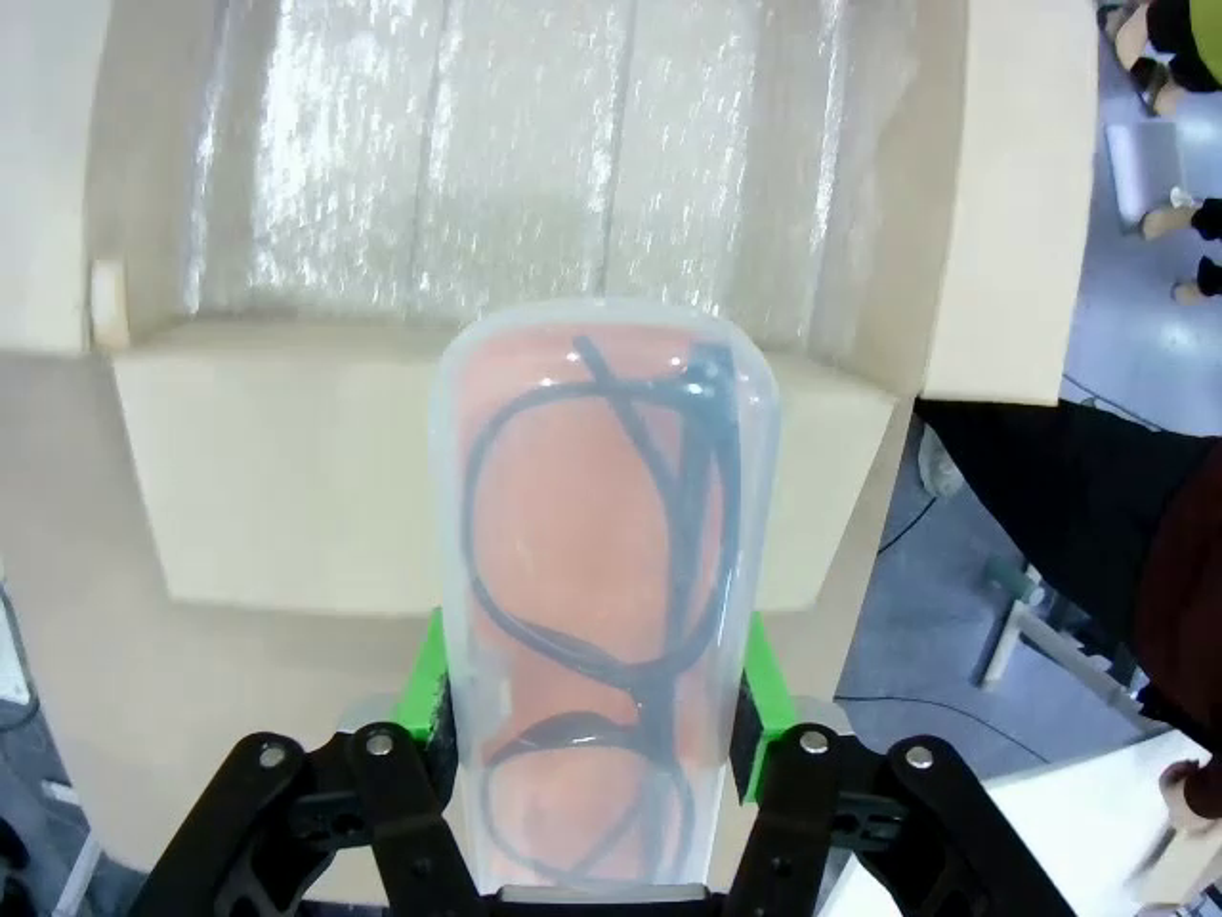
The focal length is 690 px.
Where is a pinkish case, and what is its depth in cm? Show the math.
Position in the image: (610, 575)
Endpoints: (443, 596), (755, 596)
Size in the image = 755 − 443 = 312 px
Physical size ≈ 5.4 cm
Distance from the camera = focal length × physical size / size in the image = 690 × 5.4 / 312 = 11.9 cm
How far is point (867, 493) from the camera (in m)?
0.420
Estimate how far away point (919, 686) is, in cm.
162.1
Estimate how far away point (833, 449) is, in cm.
30.5
